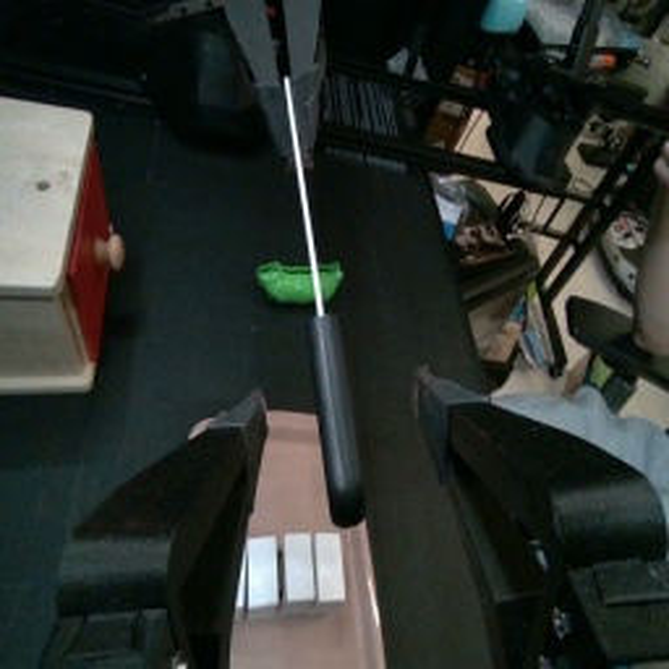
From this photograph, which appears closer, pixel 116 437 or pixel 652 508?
pixel 652 508

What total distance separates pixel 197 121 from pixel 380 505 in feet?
1.380

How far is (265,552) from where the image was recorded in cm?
29.8

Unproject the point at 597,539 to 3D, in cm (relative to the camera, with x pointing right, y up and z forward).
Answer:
(4.6, -2.7, 7.1)

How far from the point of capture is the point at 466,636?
1.131 ft

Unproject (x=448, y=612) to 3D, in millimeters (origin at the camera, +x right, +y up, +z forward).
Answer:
(97, -177, 349)

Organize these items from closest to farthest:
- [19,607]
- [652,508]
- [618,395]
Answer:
[652,508]
[19,607]
[618,395]

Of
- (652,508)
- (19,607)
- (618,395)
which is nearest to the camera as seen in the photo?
(652,508)

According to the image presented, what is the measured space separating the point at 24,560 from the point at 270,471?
0.183 metres

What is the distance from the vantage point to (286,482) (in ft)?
1.193

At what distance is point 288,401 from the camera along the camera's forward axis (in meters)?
0.401

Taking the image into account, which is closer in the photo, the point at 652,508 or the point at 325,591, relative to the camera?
the point at 652,508

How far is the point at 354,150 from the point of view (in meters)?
0.610

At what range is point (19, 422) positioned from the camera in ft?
1.082

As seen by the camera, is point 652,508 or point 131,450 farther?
point 131,450

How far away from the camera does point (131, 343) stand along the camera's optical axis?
38.5 cm

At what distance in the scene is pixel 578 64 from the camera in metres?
0.631

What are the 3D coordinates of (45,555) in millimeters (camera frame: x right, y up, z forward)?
(-210, -118, 295)

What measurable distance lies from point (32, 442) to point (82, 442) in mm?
36

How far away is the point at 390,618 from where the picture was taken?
0.337 meters

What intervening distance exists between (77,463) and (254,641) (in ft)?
0.580

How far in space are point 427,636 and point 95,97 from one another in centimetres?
59.5

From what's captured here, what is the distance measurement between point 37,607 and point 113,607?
29.1cm
